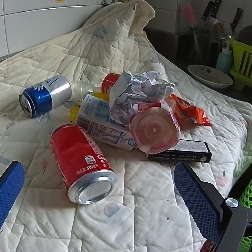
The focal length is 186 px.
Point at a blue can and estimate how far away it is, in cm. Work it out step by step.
Pixel: (45, 95)
Edges: (21, 108), (70, 83)
Span in pixels = √((70 - 21)² + (108 - 83)²) = 55 px
Actual span ≈ 12.1 cm
Distance from the camera = focal length × actual span / span in pixels = 186 × 12.1 / 55 = 40.9 cm
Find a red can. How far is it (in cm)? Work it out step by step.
Pixel: (81, 160)
Edges: (60, 170), (103, 155)
Span in pixels = √((103 - 60)² + (170 - 155)²) = 46 px
Actual span ≈ 5.7 cm
Distance from the camera = focal length × actual span / span in pixels = 186 × 5.7 / 46 = 23.0 cm
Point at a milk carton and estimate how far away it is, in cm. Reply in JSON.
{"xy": [101, 124], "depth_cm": 28.8}
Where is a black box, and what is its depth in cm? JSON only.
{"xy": [181, 154], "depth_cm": 27.3}
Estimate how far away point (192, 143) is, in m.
0.292
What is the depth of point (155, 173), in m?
0.267
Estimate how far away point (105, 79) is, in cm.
39.2
